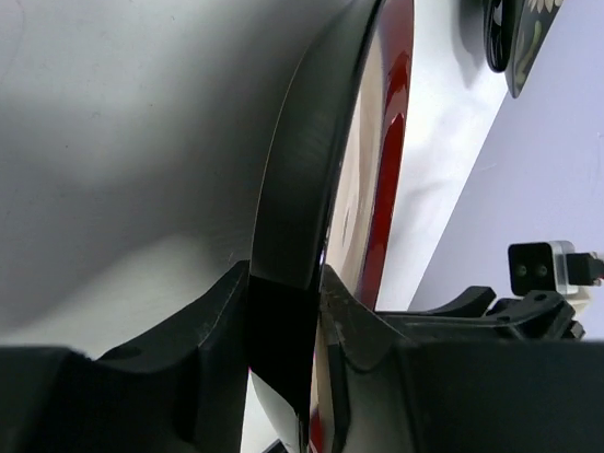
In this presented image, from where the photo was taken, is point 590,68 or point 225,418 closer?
point 225,418

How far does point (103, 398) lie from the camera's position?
0.145 feet

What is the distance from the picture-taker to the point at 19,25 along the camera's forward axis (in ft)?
0.300

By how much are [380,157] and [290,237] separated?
171 millimetres

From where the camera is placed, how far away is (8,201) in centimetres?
10.6

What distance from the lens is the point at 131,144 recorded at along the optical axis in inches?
5.04

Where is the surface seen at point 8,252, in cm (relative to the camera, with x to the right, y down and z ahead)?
(-7.8, 0.7, 11.2)

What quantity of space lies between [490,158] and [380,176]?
0.405m

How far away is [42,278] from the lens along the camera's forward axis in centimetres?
12.3

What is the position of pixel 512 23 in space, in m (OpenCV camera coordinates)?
(0.129, -0.124, 0.258)

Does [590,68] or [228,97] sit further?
[590,68]

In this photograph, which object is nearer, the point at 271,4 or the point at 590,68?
the point at 271,4

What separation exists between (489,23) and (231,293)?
259 mm

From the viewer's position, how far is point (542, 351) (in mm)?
33

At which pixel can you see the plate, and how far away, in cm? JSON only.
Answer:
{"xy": [326, 150], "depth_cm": 10.8}

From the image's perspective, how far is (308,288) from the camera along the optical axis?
108 mm

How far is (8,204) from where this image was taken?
0.348 ft
